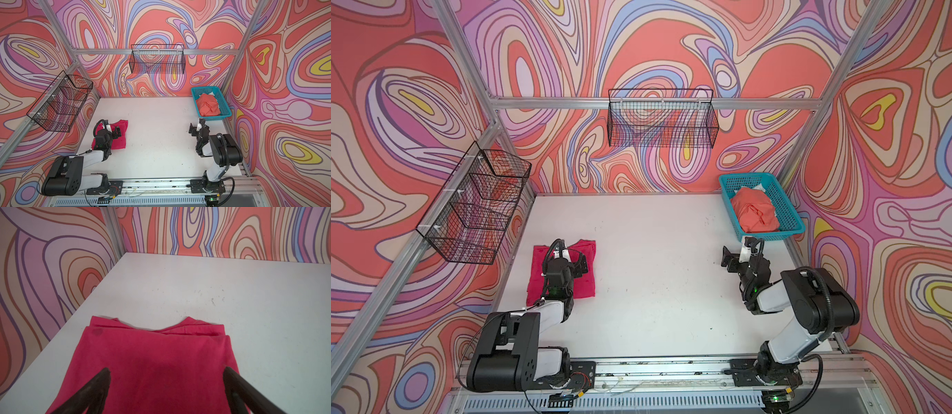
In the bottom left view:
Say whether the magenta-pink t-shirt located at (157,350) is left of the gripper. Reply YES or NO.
YES.
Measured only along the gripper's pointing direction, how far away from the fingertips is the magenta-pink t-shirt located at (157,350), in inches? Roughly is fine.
Approximately 3 in.
